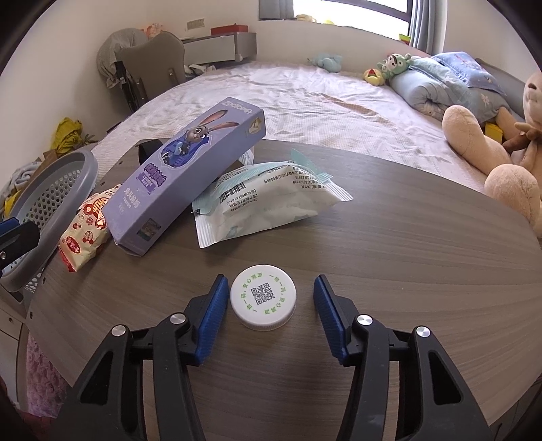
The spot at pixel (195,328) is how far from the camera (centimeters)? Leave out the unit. 7.3
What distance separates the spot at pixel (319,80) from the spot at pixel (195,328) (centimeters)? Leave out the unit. 113.6
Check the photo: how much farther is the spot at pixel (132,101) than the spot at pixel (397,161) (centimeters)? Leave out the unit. 67.2
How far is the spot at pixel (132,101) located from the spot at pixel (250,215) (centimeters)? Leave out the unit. 165.5
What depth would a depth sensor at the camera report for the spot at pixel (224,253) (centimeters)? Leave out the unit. 14.3
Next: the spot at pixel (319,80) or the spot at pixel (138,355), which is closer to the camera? spot at pixel (138,355)
